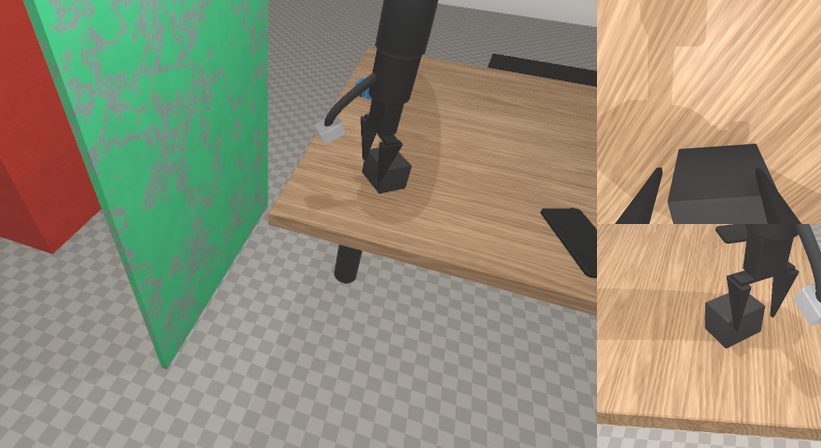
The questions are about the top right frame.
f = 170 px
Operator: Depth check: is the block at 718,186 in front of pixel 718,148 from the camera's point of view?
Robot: Yes.
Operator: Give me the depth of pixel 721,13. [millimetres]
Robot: About 105 millimetres.
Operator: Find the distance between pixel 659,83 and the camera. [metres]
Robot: About 0.124 metres.
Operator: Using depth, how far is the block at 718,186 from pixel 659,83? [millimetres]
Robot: About 84 millimetres.
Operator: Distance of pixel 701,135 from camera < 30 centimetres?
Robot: Yes.
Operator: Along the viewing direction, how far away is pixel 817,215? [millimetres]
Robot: About 200 millimetres.
